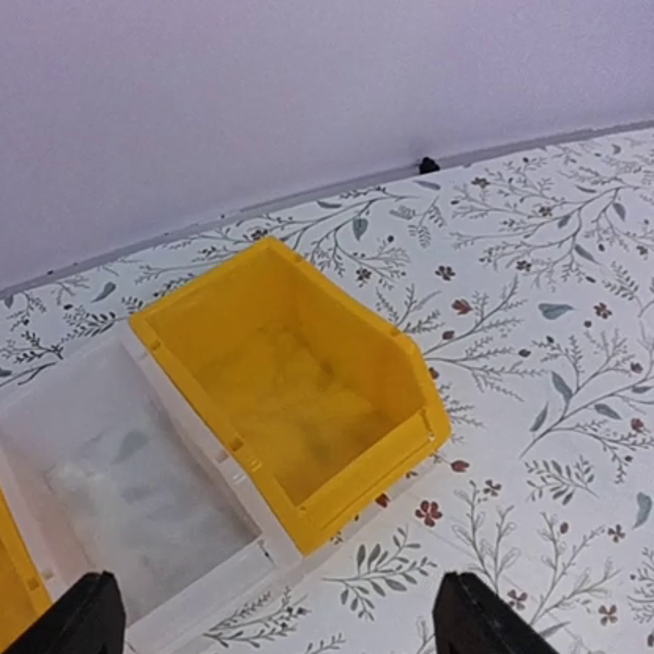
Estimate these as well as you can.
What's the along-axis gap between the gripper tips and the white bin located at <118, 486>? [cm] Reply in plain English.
The forward distance from the fingertips along the gripper's pointing direction to the white bin located at <118, 486> is 20 centimeters.
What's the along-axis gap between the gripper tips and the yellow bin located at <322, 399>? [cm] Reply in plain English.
Ignoring sideways offset, the yellow bin located at <322, 399> is ahead of the fingertips along the gripper's pointing direction by 26 centimeters.
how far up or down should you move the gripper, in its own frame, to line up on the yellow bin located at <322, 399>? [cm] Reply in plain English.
The up/down move of the end effector in its own frame that lines it up with the yellow bin located at <322, 399> is 12 centimeters down.
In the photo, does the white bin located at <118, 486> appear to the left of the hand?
yep
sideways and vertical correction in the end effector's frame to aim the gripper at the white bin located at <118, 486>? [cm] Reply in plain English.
In the gripper frame, pointing the fingers straight at the white bin located at <118, 486> calls for a shift of 11 centimeters left and 16 centimeters down.
